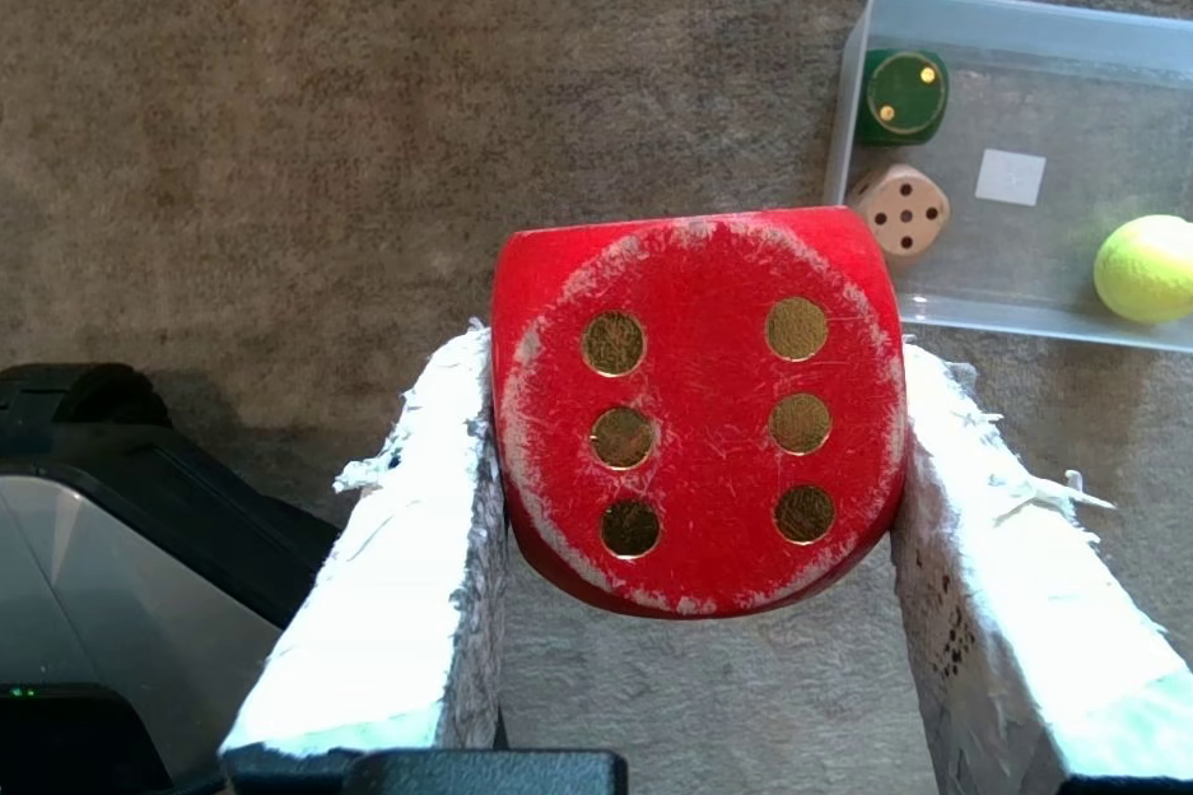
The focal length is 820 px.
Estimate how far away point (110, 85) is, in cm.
51.7
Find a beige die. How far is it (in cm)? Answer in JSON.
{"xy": [904, 209], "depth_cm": 48.5}
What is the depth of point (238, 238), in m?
0.539
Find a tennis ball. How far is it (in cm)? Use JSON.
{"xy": [1155, 269], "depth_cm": 48.7}
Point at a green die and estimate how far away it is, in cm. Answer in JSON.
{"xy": [904, 94], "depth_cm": 47.0}
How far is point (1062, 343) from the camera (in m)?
0.558
